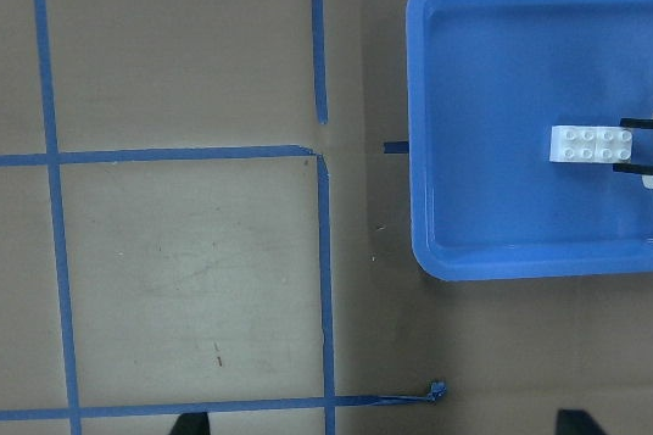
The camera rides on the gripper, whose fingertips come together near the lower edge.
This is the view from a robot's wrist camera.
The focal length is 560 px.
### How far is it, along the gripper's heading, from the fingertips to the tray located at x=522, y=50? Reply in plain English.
The forward distance from the fingertips along the approach axis to the tray located at x=522, y=50 is 36.7 cm.

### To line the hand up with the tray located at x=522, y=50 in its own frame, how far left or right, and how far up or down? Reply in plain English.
The in-plane displacement from the gripper axis to the tray located at x=522, y=50 amounts to 14.6 cm to the right and 16.4 cm up.

